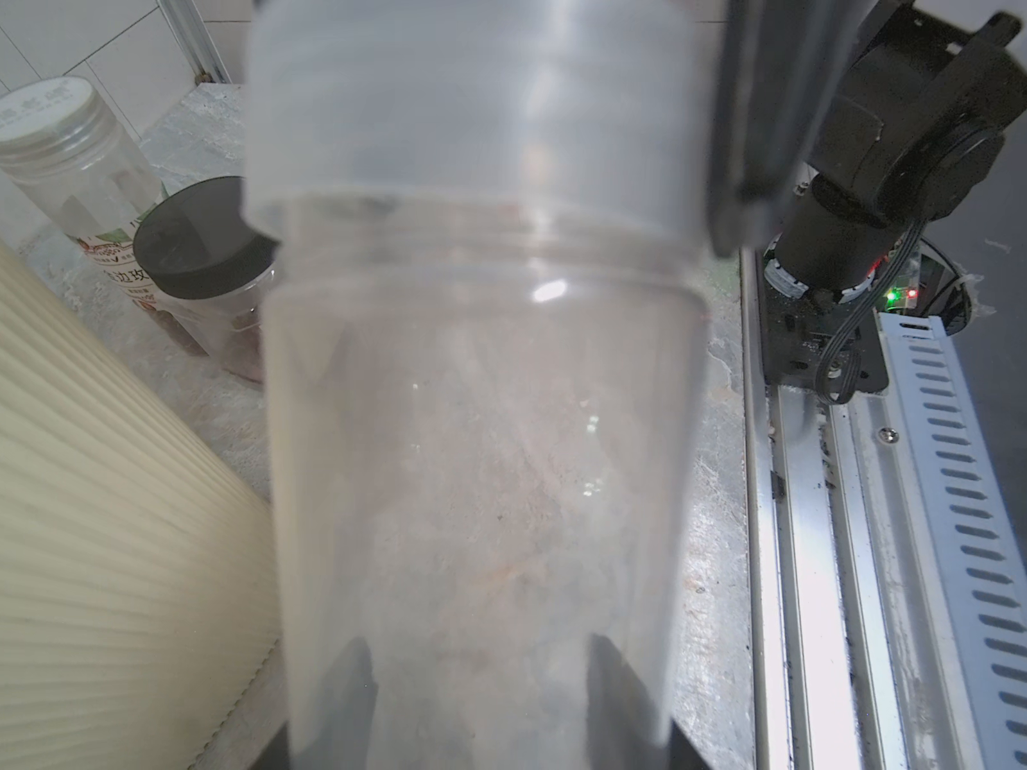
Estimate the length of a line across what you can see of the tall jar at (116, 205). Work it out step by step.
True span ≈ 6.3 cm
Opposite edges: (77, 244), (153, 171)
Span in the image = √((153 − 77)² + (244 − 171)²) = 105 px
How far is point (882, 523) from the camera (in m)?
0.25
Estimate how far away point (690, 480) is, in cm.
27.0
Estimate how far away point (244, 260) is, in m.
0.25
